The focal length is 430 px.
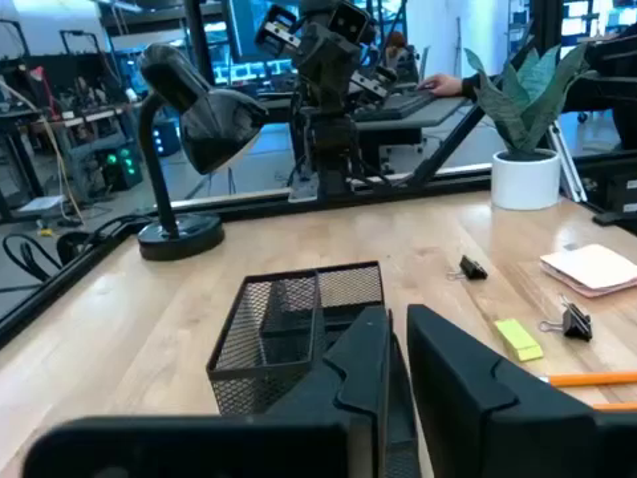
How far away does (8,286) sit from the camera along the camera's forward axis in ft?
9.46

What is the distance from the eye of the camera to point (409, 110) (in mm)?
1221

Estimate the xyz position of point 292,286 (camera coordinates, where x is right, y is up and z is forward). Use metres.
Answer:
(-0.018, -0.034, 0.316)

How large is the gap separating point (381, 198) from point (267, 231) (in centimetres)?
20.6

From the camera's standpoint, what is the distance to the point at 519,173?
1.969 feet

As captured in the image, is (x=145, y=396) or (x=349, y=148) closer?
(x=145, y=396)

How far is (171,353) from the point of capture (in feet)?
1.37

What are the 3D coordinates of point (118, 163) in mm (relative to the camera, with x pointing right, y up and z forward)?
(-2129, 804, 4777)

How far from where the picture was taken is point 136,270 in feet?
2.04

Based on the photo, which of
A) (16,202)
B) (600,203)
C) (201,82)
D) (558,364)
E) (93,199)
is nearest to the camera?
(558,364)

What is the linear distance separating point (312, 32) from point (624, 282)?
43.4cm

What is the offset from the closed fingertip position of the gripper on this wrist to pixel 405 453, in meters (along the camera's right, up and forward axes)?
(0.035, -0.113, 0.153)

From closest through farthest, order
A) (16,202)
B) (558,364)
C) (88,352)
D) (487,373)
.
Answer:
(487,373) < (558,364) < (88,352) < (16,202)

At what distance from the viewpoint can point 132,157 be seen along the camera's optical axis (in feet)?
16.11

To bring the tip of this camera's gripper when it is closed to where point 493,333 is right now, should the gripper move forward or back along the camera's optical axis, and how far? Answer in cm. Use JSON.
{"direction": "forward", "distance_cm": 25.9}

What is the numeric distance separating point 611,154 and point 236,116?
66.7 centimetres

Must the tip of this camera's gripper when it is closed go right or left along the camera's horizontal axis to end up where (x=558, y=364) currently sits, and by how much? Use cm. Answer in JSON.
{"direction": "right", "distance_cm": 16.8}

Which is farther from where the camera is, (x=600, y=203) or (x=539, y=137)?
(x=600, y=203)

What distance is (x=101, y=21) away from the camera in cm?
472.0

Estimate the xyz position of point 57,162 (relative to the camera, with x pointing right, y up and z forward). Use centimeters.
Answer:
(-252.2, 74.1, 436.3)

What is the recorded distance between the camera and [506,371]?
0.219 ft

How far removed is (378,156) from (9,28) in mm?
4833

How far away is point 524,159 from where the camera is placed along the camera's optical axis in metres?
0.63

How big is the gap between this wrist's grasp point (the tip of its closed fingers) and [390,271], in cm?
40.5

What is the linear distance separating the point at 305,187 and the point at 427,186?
0.23 m

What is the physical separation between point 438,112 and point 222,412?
3.807 ft

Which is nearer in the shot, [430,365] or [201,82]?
[430,365]
